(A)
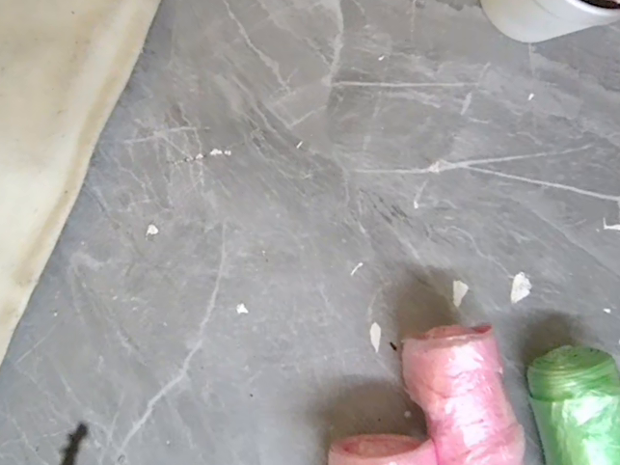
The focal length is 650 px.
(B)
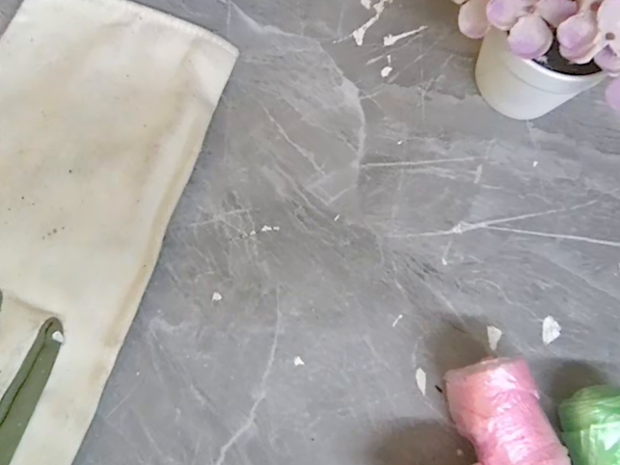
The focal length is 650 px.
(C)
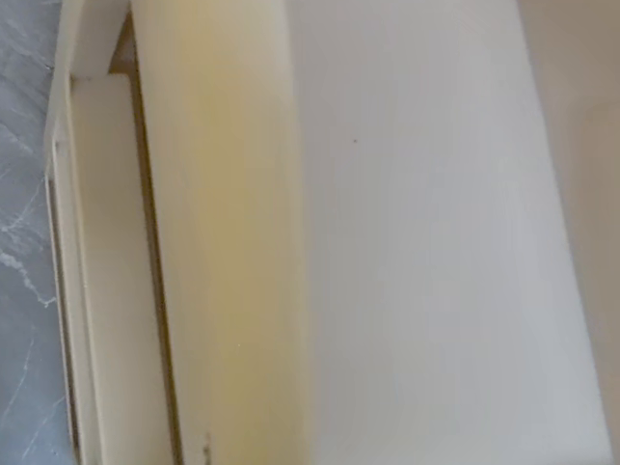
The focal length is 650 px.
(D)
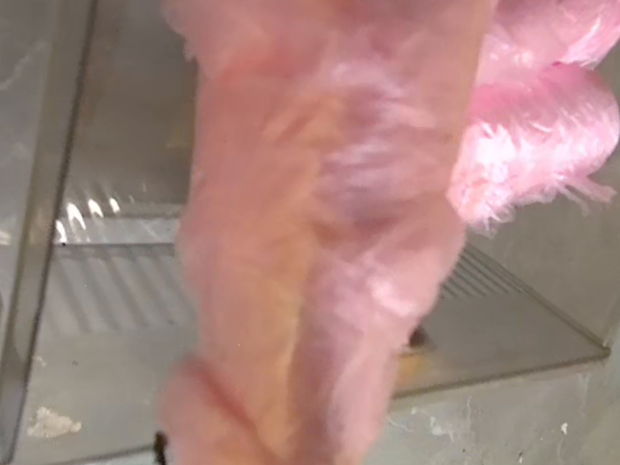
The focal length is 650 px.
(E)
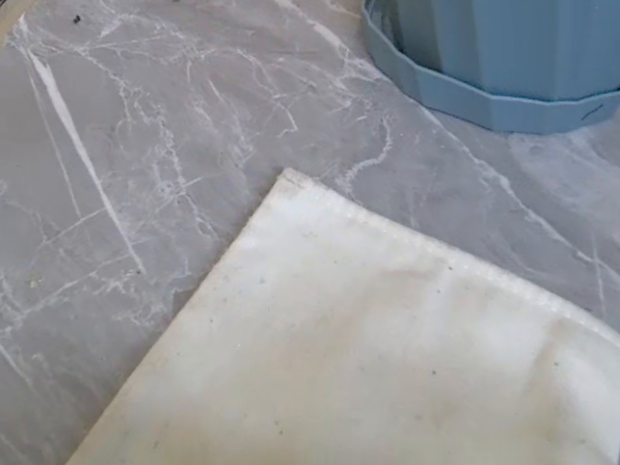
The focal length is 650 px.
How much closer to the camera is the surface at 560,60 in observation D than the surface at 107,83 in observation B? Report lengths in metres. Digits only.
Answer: 0.184
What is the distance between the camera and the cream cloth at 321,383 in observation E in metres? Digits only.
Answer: 0.199
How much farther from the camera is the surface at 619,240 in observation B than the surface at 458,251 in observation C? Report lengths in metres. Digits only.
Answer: 0.193
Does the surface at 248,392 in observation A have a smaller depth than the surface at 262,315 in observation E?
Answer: no
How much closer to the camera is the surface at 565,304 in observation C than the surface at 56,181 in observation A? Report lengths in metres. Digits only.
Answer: 0.075
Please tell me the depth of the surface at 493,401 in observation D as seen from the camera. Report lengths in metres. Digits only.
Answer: 0.339
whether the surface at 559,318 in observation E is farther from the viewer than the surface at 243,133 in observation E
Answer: no
